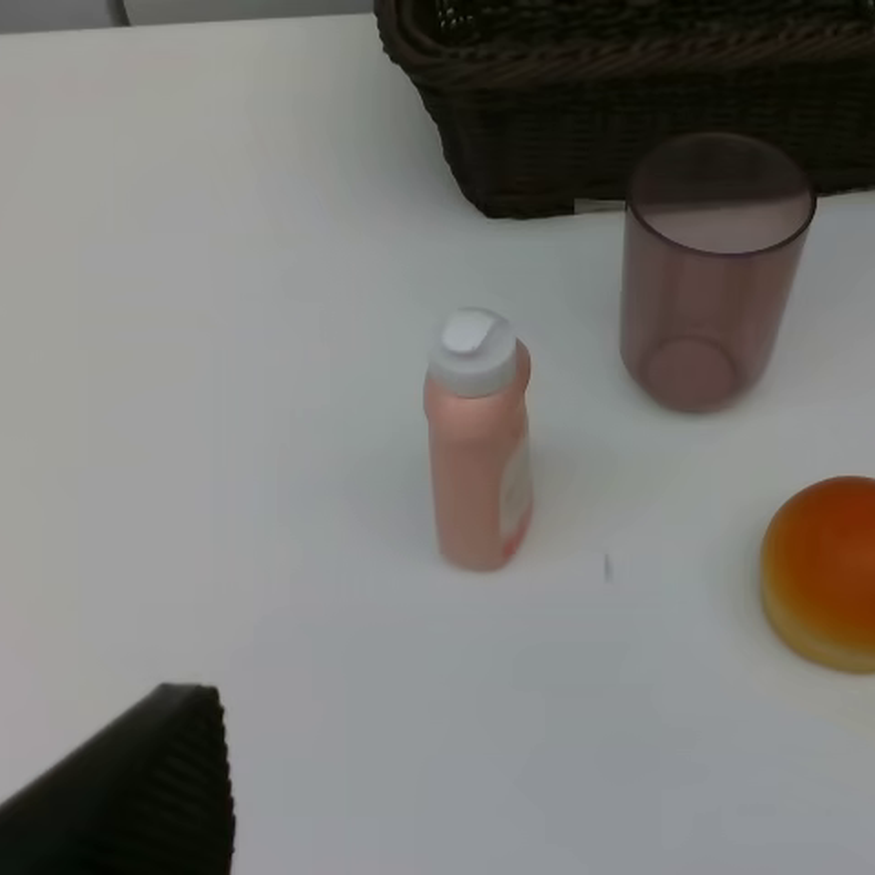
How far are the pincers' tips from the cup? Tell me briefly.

My estimate: 281 millimetres.

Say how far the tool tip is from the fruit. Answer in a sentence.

I'd put it at 264 millimetres.

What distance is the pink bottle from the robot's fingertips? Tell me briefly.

approx 231 millimetres

